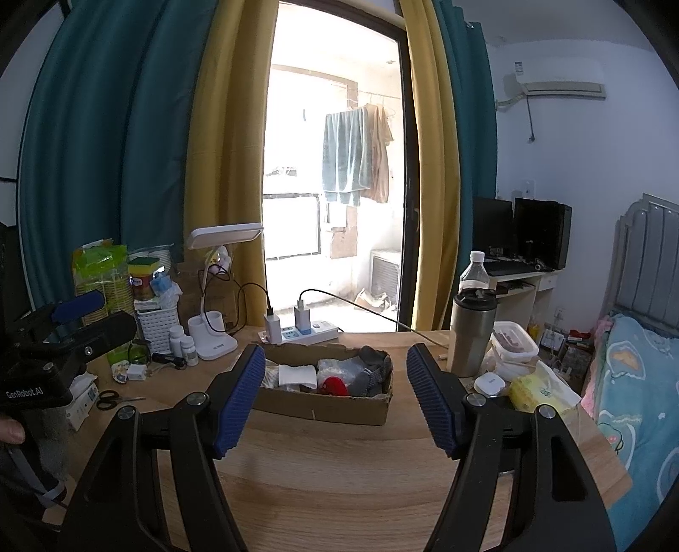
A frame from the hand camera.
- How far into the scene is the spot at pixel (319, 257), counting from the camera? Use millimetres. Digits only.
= 2407
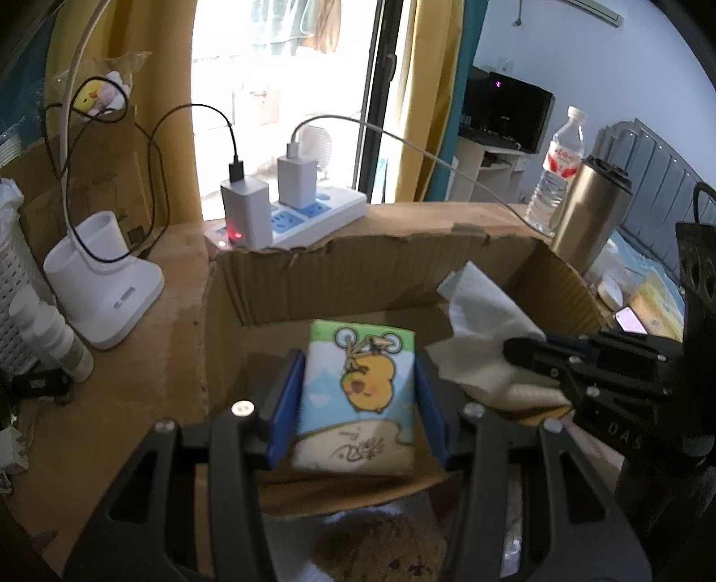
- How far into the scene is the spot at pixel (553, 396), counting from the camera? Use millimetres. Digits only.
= 123
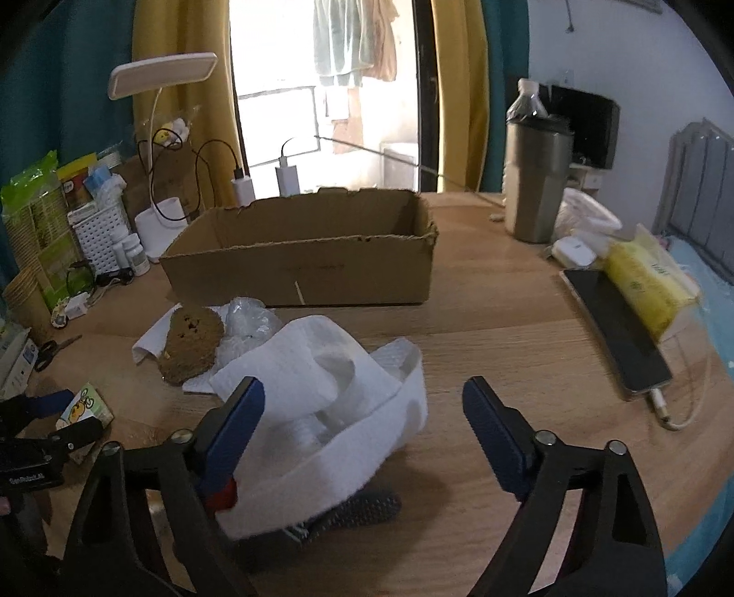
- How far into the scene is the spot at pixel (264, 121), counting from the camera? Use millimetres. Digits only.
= 1681
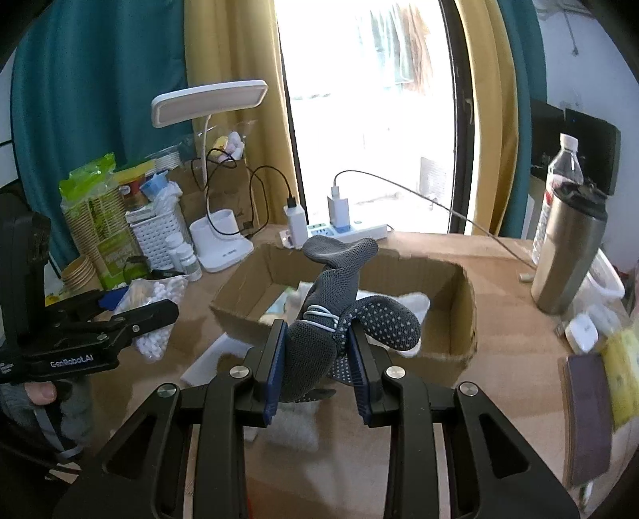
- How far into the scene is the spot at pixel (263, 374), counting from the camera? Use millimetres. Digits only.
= 75
